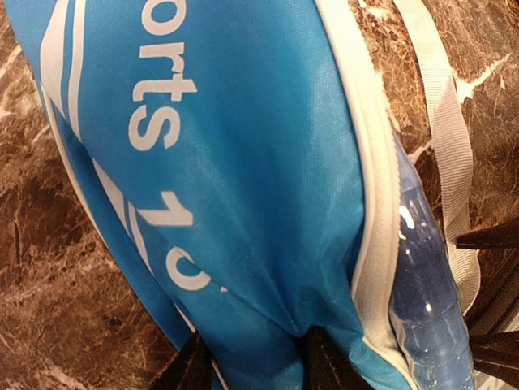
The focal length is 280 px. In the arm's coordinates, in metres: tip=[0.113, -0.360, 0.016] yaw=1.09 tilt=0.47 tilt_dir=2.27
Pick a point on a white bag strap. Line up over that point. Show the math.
White bag strap: at (451, 142)
Spot straight below the gripper: (259, 343)
Gap right in the image ≈ 0.104 m
Gap up in the image ≈ 0.080 m
Image right, in the arm's axes = (cos(yaw), sin(yaw)) = (cos(1.09), sin(1.09)) = (0.462, 0.887)
Image up, in the arm's axes = (-sin(yaw), cos(yaw)) = (-0.887, 0.462)
Move = gap right × image right + gap up × image up = 0.104 × (0.462, 0.887) + 0.080 × (-0.887, 0.462) = (-0.023, 0.129) m
New position = tip + move = (0.113, -0.360) + (-0.023, 0.129) = (0.090, -0.231) m
Distance to move = √((-0.023)² + 0.129²) = 0.131 m
Lined up before the move (within 0.02 m)? 0.131 ≥ 0.02, so no
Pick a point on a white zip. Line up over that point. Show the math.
White zip: at (374, 276)
Spot straight below the gripper: (259, 343)
Gap right in the image ≈ 0.029 m
Gap up in the image ≈ 0.030 m
Image right, in the arm's axes = (cos(yaw), sin(yaw)) = (cos(1.09), sin(1.09)) = (0.462, 0.887)
Image up, in the arm's axes = (-sin(yaw), cos(yaw)) = (-0.887, 0.462)
Move = gap right × image right + gap up × image up = 0.029 × (0.462, 0.887) + 0.030 × (-0.887, 0.462) = (-0.013, 0.040) m
New position = tip + move = (0.113, -0.360) + (-0.013, 0.040) = (0.100, -0.320) m
Distance to move = √((-0.013)² + 0.040²) = 0.042 m
Lined up before the move (within 0.02 m)? 0.042 ≥ 0.02, so no
